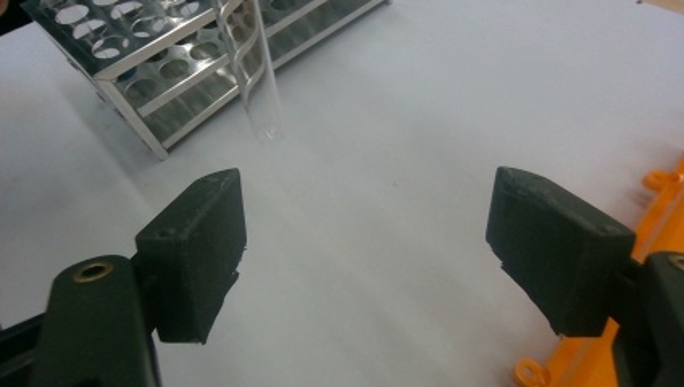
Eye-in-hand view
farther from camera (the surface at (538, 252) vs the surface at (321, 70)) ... surface at (321, 70)
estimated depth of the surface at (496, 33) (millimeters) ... 288
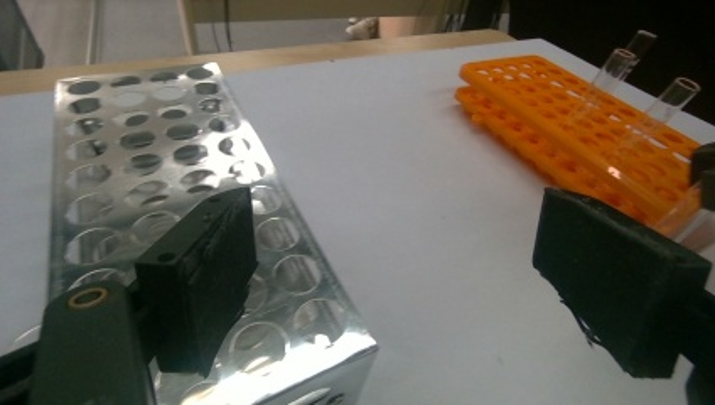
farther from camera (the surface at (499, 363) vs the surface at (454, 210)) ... surface at (454, 210)
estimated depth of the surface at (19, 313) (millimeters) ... 200
